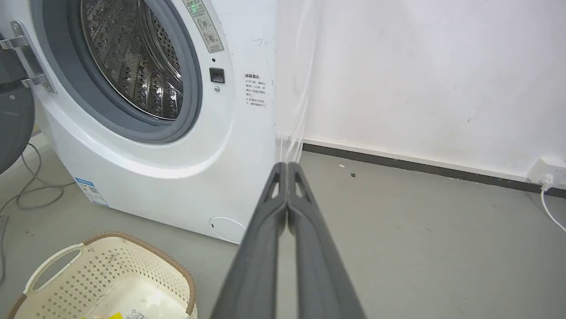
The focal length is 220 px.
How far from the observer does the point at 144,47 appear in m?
0.69

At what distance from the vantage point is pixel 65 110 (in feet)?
1.58

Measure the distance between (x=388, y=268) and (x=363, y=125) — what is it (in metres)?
0.49

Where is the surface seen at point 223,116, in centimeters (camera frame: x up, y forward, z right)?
(7.3, 38.0, -10.3)

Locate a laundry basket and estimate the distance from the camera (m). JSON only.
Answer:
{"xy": [107, 266], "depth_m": 0.510}

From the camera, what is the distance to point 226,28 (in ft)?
0.90

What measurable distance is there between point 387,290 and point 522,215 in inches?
23.89

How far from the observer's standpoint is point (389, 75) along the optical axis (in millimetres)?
723

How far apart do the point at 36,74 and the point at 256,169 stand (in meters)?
0.49

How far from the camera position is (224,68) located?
328 millimetres

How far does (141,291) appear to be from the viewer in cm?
52.3

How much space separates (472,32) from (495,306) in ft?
2.39

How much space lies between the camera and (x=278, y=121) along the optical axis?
361 mm

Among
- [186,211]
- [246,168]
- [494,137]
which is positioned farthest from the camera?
[494,137]

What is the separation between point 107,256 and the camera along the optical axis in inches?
19.65

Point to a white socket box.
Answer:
(549,169)

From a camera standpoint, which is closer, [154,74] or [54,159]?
[154,74]

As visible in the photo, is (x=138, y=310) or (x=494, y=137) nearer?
(x=138, y=310)

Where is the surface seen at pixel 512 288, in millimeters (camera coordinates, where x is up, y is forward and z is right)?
(-340, 555, 605)
